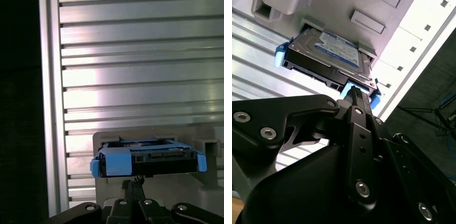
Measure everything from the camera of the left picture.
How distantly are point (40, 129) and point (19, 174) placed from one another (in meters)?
0.294

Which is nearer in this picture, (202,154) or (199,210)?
(199,210)

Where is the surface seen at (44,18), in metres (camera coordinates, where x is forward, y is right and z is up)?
(0.367, -0.125, 0.173)

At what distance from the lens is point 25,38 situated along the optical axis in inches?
46.64

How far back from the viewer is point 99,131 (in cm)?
35.9

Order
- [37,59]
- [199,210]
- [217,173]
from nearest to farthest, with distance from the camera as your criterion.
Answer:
1. [199,210]
2. [217,173]
3. [37,59]

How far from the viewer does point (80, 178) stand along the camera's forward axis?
35.8 cm

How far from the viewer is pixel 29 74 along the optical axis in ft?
3.867

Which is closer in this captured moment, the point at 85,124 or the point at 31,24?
the point at 85,124

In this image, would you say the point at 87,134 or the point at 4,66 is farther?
the point at 4,66

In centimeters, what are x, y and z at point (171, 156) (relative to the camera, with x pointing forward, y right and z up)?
(20.2, 6.2, -4.6)

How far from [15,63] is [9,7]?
34.4 centimetres

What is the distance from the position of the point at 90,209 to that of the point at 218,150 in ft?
0.878

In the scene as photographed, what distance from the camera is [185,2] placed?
1.169ft

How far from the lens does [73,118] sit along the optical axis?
14.26 inches

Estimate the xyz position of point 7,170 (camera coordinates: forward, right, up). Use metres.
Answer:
(1.178, -0.612, -0.345)

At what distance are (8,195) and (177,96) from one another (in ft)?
3.961

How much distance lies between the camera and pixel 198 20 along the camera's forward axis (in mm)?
355

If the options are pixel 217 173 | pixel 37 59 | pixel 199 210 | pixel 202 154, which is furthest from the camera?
pixel 37 59

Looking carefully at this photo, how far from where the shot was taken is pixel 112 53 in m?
0.361

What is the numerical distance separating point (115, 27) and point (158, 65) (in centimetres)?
10.6

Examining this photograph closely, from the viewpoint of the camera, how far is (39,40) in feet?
3.863

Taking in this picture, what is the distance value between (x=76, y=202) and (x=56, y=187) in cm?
4.5
